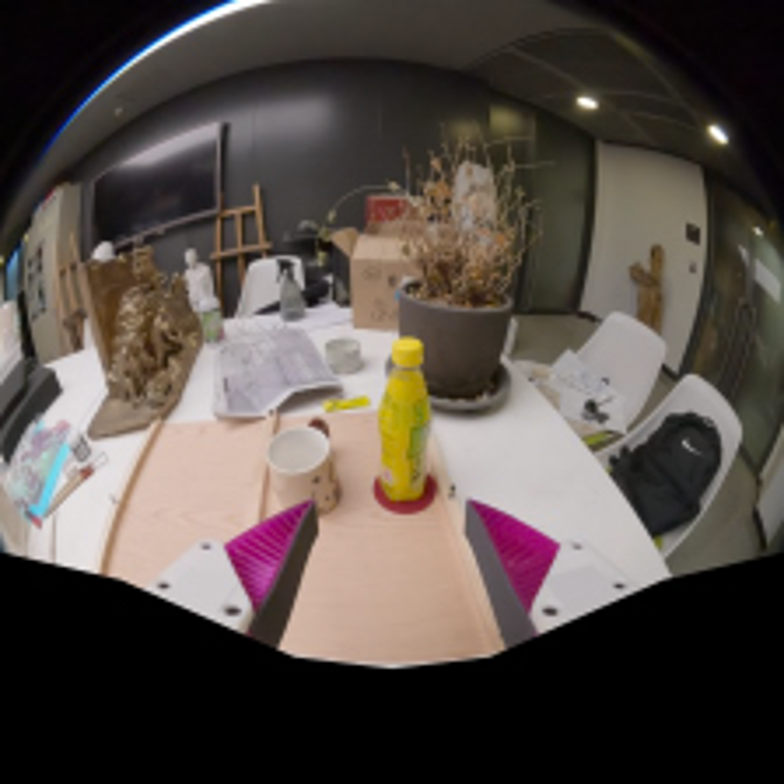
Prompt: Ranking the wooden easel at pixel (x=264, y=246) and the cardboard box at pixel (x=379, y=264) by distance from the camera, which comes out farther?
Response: The wooden easel is farther.

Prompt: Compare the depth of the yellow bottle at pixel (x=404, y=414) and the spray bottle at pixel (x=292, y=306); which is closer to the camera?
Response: The yellow bottle is nearer.

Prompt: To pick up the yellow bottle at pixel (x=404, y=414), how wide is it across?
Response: About 54 mm, judging by the image.

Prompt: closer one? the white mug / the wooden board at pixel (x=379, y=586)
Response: The wooden board, it seems.

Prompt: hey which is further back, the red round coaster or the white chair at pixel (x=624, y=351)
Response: The white chair is more distant.

